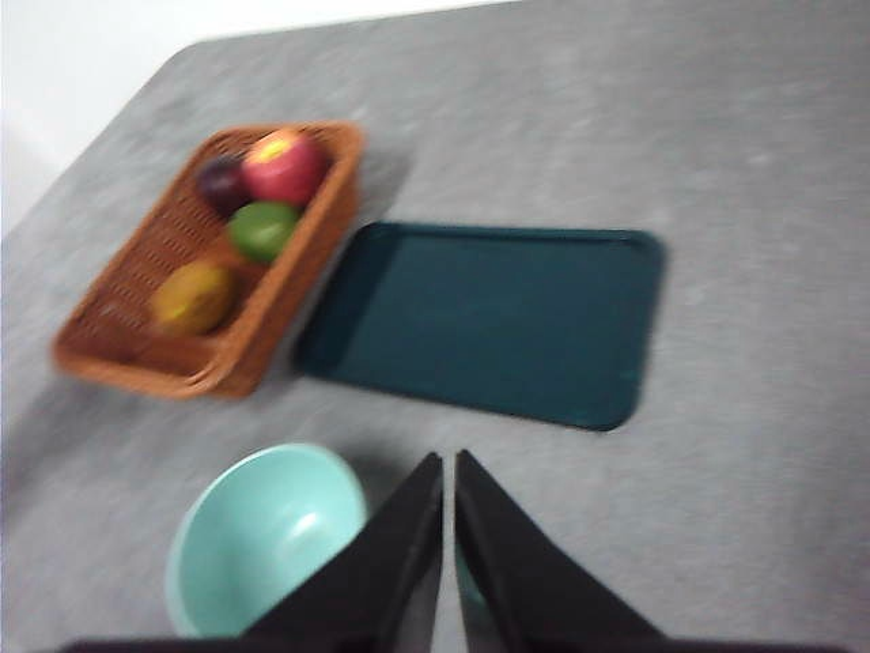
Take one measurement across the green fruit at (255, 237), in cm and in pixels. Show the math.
Actual size ~ 5.3 cm
Opposite edges: (244, 256), (275, 203)
Apparent size = sqrt((275 - 244)**2 + (256 - 203)**2) = 61 px
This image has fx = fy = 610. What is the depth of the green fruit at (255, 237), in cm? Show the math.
Depth = focal length * actual size / apparent size = 610 * 5.3 / 61 = 53.0 cm
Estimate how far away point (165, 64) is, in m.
0.929
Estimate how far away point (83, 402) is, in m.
0.544
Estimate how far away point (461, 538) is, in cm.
10.6
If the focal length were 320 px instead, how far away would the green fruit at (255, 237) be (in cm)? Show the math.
Depth = focal length * actual size / apparent size = 320 * 5.3 / 61 = 27.8 cm
